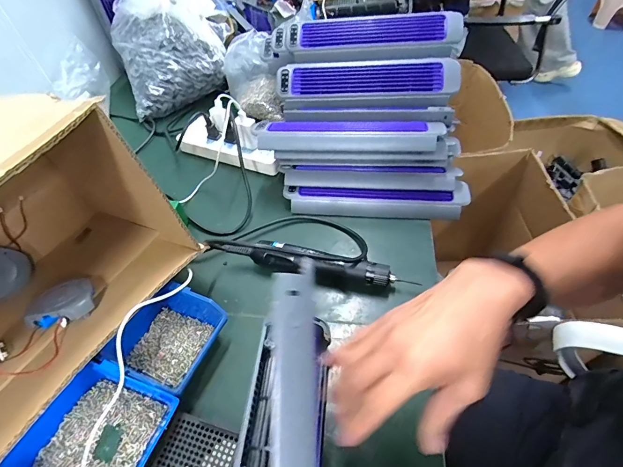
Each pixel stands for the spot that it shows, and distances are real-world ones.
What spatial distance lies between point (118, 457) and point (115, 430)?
0.027 m

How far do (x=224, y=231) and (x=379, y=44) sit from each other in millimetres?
419

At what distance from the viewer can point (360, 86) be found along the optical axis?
0.602m

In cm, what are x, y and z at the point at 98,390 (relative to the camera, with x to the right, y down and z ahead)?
(-24.7, 18.2, 41.2)

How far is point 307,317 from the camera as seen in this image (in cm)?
23.6

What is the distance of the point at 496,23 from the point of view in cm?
140.2

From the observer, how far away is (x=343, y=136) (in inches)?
21.98

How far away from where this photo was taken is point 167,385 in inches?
16.73

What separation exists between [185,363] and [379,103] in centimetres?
50.0

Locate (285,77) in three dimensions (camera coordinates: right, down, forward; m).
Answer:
(-0.045, -0.269, 0.613)

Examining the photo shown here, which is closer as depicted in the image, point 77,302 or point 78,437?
point 78,437

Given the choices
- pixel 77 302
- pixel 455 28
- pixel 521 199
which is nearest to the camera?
pixel 77 302

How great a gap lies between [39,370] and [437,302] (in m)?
0.428

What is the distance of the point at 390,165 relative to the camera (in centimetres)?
57.4

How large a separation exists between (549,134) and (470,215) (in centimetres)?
77.2

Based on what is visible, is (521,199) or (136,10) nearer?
(136,10)

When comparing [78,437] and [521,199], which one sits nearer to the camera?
[78,437]

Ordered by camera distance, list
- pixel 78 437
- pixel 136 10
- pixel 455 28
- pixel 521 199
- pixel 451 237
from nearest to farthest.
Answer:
pixel 78 437
pixel 455 28
pixel 136 10
pixel 521 199
pixel 451 237

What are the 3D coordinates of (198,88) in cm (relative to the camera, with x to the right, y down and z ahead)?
(-26.2, -33.6, 82.5)

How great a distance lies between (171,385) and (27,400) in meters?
0.140

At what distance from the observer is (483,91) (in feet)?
4.411

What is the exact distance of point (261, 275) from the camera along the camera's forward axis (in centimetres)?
52.9

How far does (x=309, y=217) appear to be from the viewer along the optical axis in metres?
0.597
